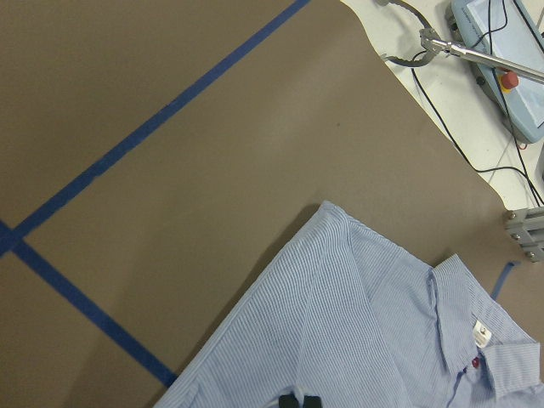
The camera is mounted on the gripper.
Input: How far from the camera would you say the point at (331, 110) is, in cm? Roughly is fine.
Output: 42 centimeters or so.
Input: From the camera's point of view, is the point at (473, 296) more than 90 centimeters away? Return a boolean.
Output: false
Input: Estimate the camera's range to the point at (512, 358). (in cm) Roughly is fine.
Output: 45 centimeters or so.
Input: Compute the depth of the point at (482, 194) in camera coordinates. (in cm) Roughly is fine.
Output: 50 centimeters or so.
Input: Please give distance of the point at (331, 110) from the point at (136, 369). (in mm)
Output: Close to 302 millimeters.
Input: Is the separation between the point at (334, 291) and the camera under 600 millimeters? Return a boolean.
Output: true
